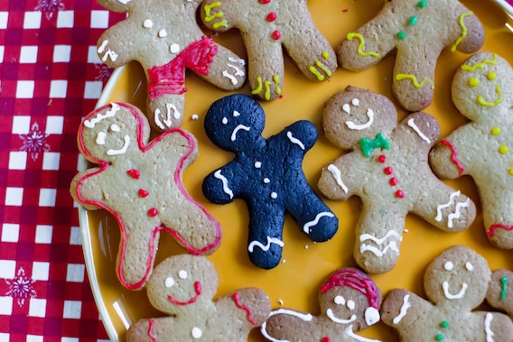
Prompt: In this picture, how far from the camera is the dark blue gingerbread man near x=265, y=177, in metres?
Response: 0.460 m.

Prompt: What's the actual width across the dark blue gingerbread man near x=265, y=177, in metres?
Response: 0.068 m.

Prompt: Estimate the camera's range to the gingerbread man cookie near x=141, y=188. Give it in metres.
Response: 0.457 m.

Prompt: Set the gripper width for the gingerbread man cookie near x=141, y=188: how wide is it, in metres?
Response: 0.065 m.

